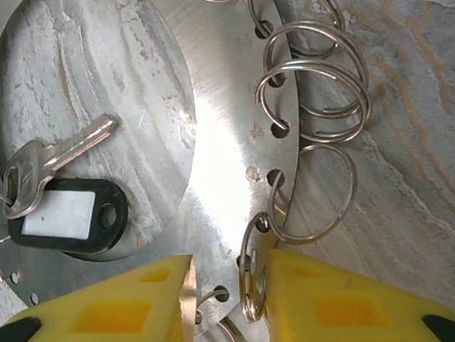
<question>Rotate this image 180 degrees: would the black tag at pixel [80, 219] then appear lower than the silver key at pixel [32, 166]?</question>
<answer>no</answer>
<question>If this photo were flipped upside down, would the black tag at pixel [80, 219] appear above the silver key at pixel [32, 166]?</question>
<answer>yes</answer>
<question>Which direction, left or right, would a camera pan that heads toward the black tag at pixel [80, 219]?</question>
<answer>left</answer>
